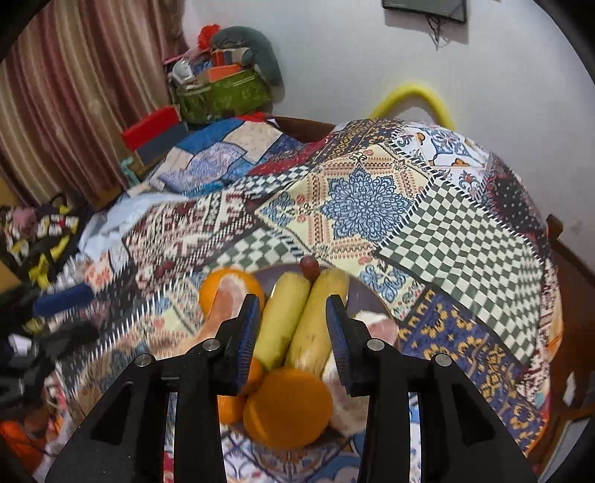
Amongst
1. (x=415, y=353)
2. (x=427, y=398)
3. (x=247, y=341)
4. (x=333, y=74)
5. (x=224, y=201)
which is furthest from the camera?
(x=333, y=74)

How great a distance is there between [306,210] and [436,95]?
1.090 meters

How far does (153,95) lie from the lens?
1.152 metres

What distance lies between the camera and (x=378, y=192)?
12.77 inches

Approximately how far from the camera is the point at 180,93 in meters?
1.242

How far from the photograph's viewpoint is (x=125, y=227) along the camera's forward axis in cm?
55.1

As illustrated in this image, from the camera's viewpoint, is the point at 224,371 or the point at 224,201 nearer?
the point at 224,371

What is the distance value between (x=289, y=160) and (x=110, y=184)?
5.282 feet

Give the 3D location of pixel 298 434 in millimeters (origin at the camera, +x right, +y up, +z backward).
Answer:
(5, -114, -105)

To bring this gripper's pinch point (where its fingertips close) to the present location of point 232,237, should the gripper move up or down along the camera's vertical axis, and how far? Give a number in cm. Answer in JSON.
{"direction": "up", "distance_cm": 4.9}

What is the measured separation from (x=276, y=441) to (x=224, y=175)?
0.762 metres

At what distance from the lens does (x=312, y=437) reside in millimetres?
106

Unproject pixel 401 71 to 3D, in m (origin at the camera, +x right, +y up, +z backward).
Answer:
(0.554, 0.877, -0.807)

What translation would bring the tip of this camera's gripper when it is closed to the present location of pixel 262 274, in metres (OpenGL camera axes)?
(-0.032, 0.006, -0.124)

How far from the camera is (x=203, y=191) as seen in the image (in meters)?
0.677

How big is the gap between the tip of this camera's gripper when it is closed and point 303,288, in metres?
0.095

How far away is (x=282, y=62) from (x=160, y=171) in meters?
1.053

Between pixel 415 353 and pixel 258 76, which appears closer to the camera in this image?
pixel 415 353

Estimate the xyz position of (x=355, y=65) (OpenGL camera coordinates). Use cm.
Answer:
(35.1, 97.8, -92.3)

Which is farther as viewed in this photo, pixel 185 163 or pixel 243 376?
pixel 185 163

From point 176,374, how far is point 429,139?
18.38 inches

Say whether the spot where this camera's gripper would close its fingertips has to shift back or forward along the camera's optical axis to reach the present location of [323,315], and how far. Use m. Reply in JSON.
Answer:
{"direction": "forward", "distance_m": 0.061}

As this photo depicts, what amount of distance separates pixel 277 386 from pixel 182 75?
185.7 centimetres

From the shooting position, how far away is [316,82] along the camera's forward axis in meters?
1.144

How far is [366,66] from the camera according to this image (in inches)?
35.19

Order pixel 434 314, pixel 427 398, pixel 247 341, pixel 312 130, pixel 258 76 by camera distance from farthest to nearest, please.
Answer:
pixel 258 76 > pixel 312 130 > pixel 434 314 > pixel 247 341 > pixel 427 398

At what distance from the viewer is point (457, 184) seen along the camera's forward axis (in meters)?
0.298
